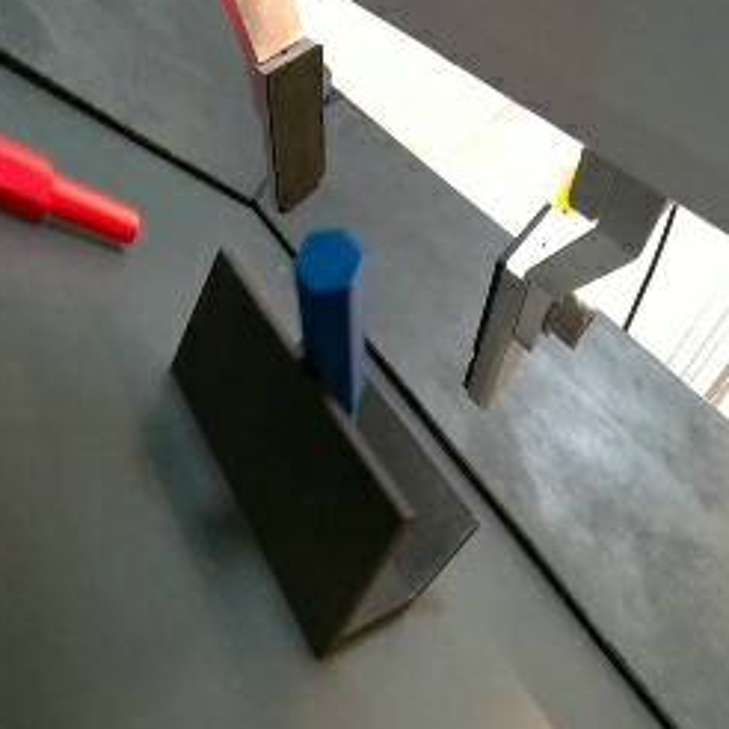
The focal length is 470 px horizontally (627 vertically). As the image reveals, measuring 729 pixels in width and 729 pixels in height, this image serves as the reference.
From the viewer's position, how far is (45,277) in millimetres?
193

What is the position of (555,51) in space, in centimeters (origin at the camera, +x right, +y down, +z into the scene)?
(3.0, -3.7, 7.4)

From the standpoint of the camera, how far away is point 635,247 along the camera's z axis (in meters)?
0.096

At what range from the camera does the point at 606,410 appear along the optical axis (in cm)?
39.1

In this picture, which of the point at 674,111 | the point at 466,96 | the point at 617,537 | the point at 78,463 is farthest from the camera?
the point at 466,96

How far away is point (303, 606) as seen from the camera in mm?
154

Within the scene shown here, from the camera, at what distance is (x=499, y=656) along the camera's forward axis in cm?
21.9

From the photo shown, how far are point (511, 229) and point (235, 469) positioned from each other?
1.530ft

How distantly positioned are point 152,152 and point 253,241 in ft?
0.366

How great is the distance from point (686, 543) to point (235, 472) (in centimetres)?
32.7

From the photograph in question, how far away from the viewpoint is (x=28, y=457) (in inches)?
5.09

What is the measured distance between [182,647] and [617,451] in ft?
1.160

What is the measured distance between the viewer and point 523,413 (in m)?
0.390

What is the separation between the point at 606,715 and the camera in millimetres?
249

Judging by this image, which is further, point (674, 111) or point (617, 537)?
point (617, 537)

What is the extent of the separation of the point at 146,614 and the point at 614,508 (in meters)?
0.336

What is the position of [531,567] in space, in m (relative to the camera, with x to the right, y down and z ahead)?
(0.118, 0.108, 0.329)

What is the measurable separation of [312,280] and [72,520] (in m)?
0.084

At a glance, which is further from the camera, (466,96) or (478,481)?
(466,96)

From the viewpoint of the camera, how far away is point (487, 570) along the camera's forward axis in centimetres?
27.8

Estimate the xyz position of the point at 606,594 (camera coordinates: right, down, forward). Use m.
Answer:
(0.165, 0.118, 0.318)

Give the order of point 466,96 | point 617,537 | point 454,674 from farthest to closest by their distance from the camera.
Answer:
point 466,96
point 617,537
point 454,674
